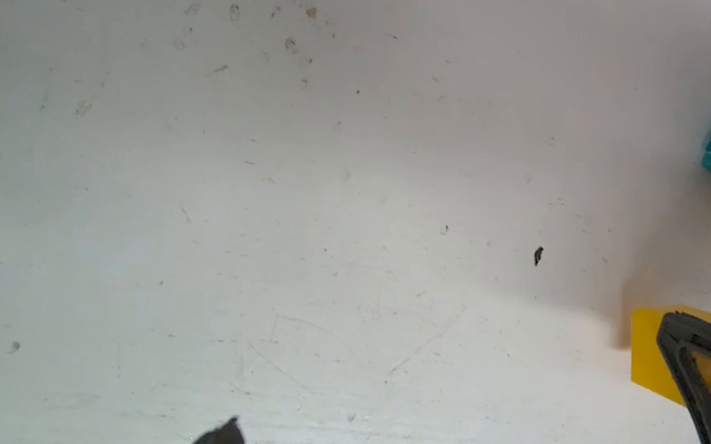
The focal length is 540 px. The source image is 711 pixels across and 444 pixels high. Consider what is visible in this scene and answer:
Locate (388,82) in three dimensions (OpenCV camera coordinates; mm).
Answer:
(15, -55, 224)

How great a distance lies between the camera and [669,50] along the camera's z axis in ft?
0.839

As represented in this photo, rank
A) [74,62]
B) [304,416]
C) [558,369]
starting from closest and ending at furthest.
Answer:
[74,62] < [304,416] < [558,369]

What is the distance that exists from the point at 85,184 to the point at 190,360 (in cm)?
6.6

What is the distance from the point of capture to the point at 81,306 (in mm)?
208

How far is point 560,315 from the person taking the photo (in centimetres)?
25.1

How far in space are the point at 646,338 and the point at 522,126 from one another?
0.368ft

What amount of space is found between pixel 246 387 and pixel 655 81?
0.231 meters

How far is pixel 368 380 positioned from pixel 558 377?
9.2 cm

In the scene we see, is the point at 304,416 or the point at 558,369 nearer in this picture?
the point at 304,416

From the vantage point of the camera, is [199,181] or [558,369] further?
[558,369]

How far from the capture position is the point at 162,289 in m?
0.213

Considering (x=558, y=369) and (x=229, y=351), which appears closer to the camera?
(x=229, y=351)

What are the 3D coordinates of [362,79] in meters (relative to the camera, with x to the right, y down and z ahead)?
(0.004, -0.055, 0.221)

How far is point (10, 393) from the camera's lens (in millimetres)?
206

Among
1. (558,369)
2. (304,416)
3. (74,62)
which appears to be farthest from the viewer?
(558,369)

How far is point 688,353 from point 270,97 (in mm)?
197

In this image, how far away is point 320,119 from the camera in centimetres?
21.9

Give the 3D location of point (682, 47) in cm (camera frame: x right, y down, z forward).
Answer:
(17.7, -8.8, 25.8)

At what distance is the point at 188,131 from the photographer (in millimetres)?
210

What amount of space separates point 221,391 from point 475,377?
0.332 ft

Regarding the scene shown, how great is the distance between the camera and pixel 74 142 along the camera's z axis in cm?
20.3

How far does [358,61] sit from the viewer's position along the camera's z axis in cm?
22.0
